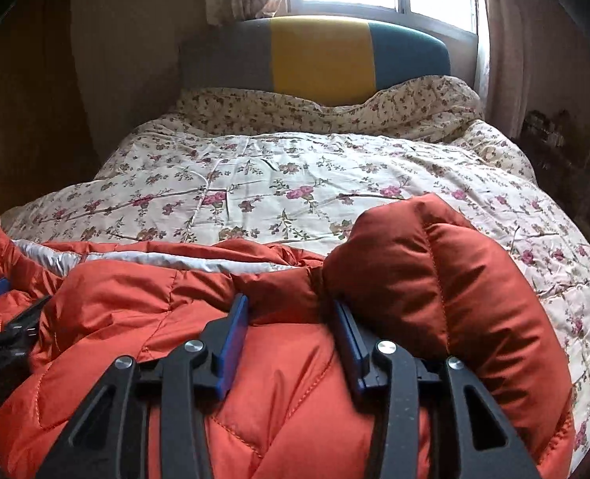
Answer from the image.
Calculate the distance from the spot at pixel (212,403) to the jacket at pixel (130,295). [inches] My estimate is 3.1in.
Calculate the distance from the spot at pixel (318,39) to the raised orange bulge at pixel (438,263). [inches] My estimate is 37.0in.
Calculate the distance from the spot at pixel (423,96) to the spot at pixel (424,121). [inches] My estimate is 4.1in.
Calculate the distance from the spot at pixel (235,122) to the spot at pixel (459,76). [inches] My estimate is 43.1in.
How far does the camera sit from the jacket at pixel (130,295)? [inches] I'd say 4.2in.
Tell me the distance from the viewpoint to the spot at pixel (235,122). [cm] That's 79.8cm.
